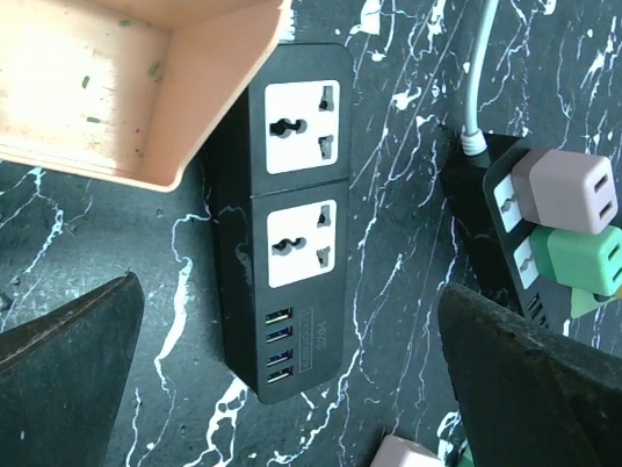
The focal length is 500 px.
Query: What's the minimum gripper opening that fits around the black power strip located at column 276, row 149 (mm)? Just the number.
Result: 58
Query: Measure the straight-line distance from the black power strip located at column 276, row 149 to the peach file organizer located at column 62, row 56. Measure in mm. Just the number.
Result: 85
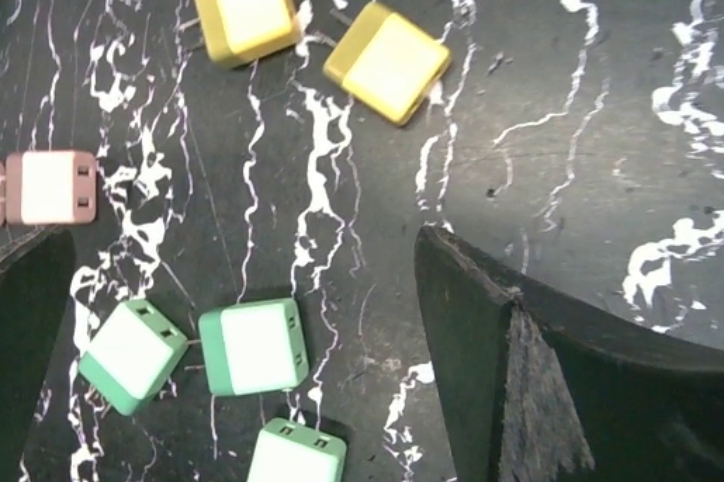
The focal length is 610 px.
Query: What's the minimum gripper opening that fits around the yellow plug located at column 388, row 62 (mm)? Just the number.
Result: 46
